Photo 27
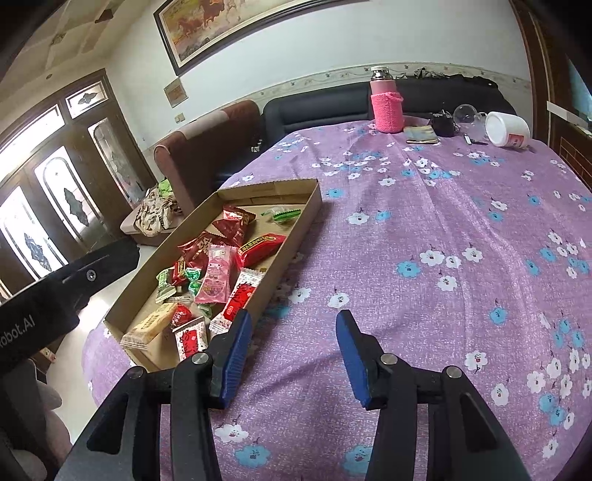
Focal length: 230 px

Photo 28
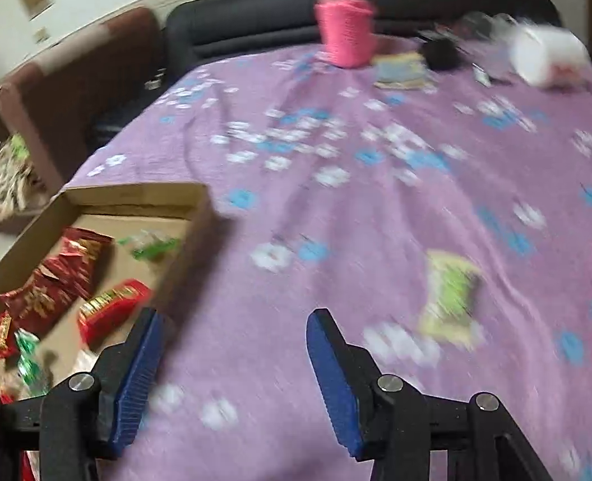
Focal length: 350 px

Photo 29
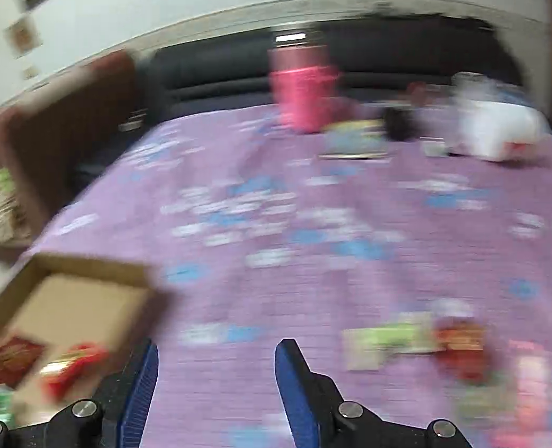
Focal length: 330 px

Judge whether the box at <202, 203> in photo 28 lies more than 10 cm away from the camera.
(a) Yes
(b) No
a
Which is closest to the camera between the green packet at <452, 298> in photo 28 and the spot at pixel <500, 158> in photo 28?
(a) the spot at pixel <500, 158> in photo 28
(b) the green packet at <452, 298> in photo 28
b
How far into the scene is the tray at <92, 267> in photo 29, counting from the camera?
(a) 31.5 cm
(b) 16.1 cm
a
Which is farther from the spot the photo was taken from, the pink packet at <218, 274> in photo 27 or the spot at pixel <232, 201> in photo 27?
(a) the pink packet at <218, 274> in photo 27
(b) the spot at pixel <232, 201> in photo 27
b
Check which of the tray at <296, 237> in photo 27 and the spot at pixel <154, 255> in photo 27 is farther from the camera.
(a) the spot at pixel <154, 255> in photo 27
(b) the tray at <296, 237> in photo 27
a
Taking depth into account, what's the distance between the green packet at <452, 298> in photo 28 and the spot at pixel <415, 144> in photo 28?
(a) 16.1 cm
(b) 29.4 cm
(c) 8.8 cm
a
